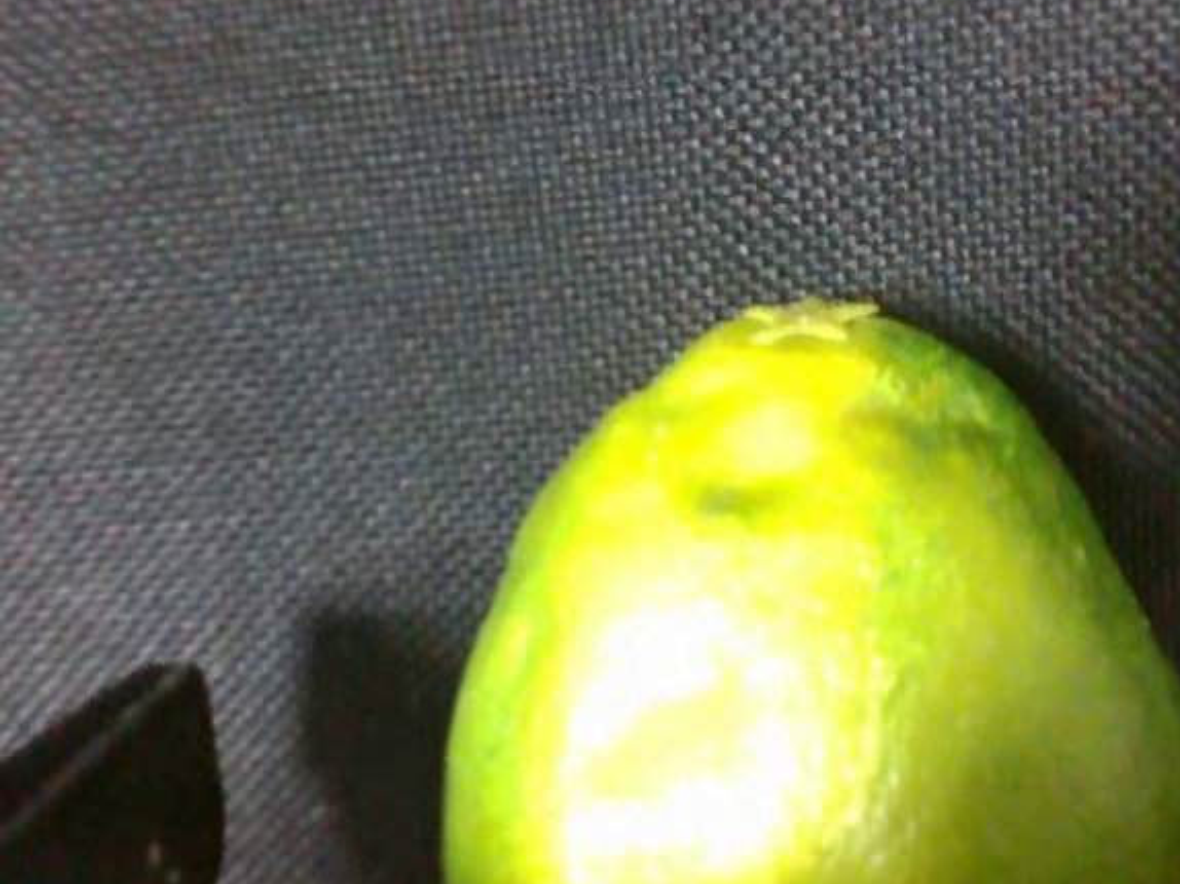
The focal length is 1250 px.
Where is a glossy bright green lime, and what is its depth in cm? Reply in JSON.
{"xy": [819, 663], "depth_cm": 8.6}
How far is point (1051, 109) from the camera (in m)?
0.130
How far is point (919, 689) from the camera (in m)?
0.085
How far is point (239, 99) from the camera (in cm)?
13.4
